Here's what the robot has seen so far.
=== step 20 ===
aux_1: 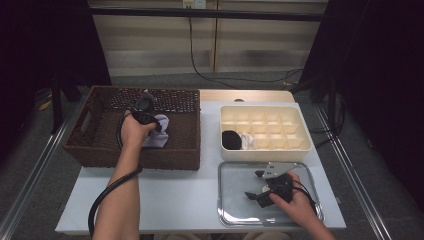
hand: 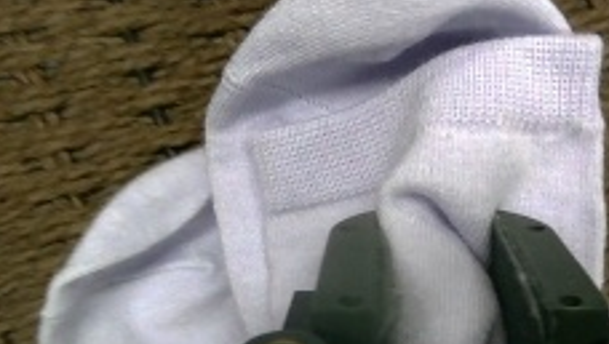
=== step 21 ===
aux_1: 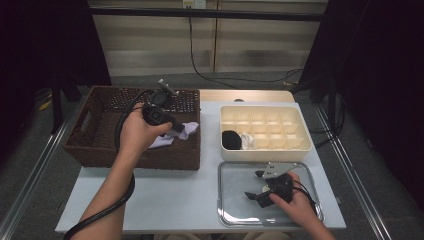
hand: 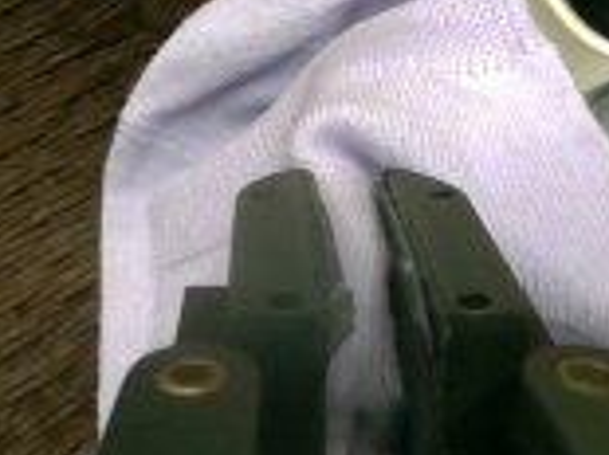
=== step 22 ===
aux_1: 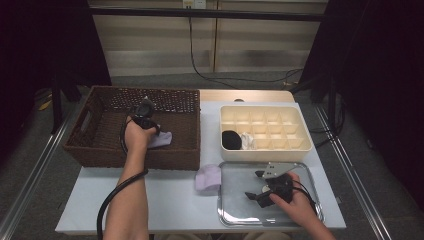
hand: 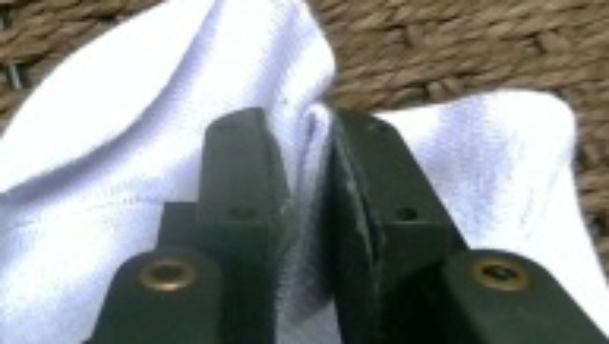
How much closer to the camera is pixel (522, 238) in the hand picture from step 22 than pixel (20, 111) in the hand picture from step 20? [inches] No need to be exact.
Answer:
2 in
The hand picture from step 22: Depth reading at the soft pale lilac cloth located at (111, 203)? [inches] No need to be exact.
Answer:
~4 in
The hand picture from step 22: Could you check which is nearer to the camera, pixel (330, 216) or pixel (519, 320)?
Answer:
Pixel (519, 320)
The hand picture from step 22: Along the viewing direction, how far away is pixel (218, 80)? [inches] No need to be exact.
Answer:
~4 in
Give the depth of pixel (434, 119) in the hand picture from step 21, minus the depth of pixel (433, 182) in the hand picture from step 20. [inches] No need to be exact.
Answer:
1 in
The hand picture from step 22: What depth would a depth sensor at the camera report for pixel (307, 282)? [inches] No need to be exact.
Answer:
~4 in
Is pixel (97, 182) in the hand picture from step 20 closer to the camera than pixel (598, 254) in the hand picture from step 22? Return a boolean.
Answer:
False
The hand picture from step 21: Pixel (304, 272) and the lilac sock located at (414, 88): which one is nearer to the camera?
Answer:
Pixel (304, 272)
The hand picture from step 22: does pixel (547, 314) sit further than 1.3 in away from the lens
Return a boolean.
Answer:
True
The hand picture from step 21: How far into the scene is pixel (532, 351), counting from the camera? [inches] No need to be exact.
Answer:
~3 in
